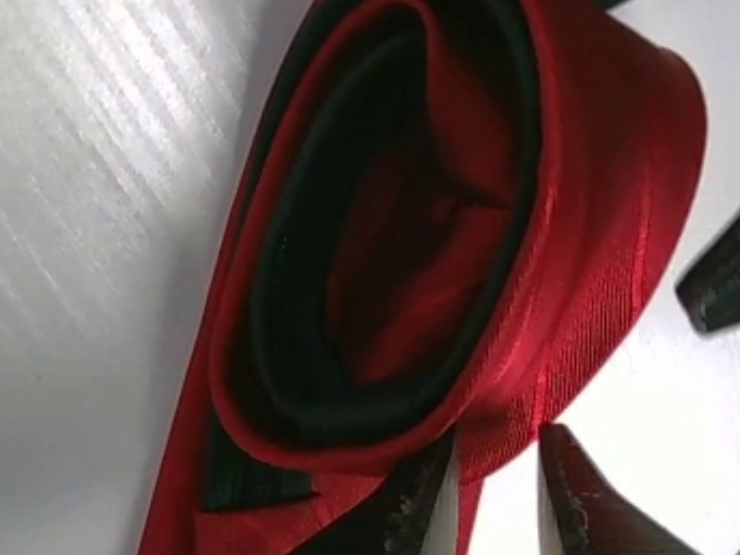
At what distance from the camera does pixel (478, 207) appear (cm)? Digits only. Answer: 13.3
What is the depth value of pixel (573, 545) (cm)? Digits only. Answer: 9.2
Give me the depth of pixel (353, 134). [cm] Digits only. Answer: 13.9
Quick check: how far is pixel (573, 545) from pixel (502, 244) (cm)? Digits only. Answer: 5.2
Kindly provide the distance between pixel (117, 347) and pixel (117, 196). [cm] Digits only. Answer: 2.3
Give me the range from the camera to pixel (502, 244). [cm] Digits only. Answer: 12.9
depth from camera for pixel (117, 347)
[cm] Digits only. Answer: 13.5
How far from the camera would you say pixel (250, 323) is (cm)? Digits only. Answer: 13.7
